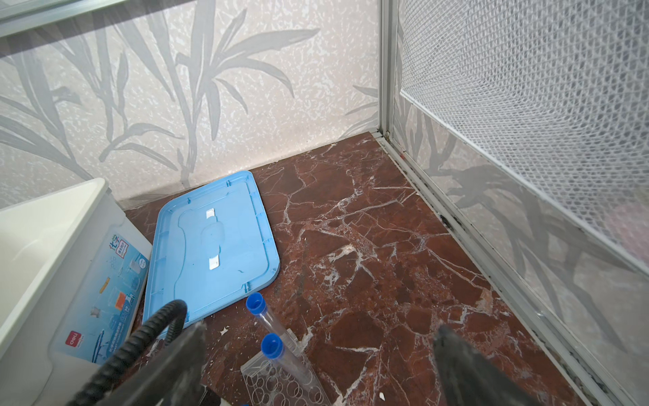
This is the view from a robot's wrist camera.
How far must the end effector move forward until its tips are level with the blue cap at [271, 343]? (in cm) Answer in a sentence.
Looking down the gripper's axis, the fingertips are behind the blue cap at [271, 343] by 5.6 centimetres.
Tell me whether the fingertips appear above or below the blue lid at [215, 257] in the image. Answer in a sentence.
In the image, the fingertips are below the blue lid at [215, 257].
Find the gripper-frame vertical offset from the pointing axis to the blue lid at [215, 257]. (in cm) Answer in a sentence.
For the arm to point straight at the blue lid at [215, 257], its up/down shift in the end effector's frame is 20.4 centimetres down.
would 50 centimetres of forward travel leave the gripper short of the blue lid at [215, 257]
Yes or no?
No.
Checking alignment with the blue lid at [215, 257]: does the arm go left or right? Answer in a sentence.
From the hand's current position, the blue lid at [215, 257] is to the left.
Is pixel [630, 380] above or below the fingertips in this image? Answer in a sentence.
Pixel [630, 380] appears below the fingertips in the image.
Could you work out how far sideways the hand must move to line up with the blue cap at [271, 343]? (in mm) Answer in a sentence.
The lateral offset of the blue cap at [271, 343] from the gripper fingertips is 34 millimetres to the left.
